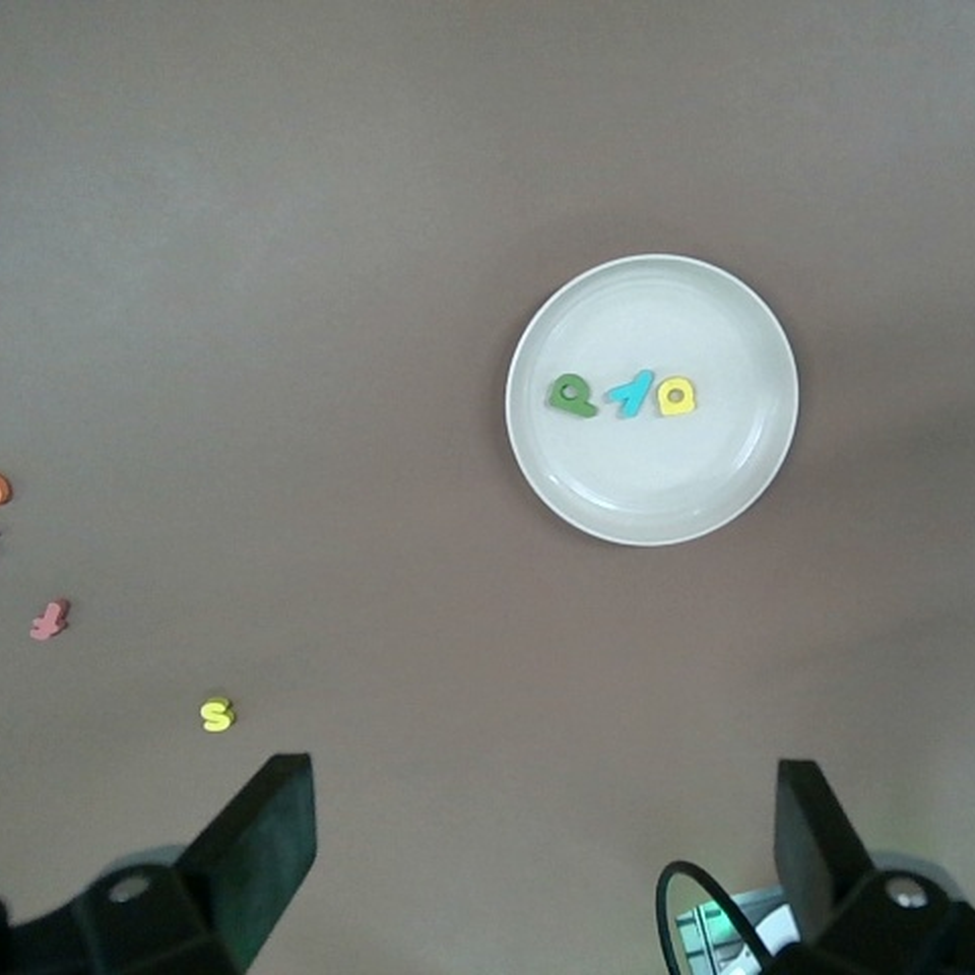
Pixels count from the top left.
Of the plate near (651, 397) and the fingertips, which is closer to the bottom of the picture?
the fingertips
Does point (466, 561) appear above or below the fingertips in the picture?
above
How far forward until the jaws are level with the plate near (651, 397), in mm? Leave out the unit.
394
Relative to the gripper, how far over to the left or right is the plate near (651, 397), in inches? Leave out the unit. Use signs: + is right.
+1.8
